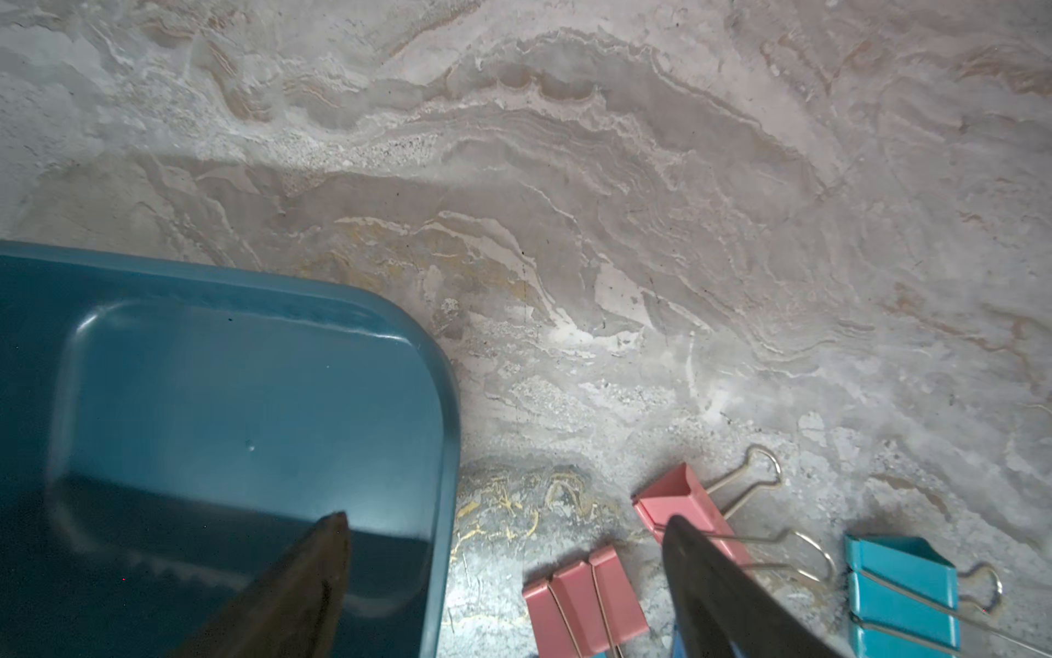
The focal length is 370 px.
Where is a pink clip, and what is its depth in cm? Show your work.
Position in the image: (586, 613)
Edge pixels: (535, 634), (633, 591)
Apparent span = √((633 − 535)² + (634 − 591)²) = 107 px
Actual span ≈ 5.1 cm
Distance from the camera = focal length × actual span ÷ apparent span = 370 × 5.1 ÷ 107 = 17.6 cm
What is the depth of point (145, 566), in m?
0.19
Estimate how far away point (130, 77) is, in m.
0.21
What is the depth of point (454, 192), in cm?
19.6
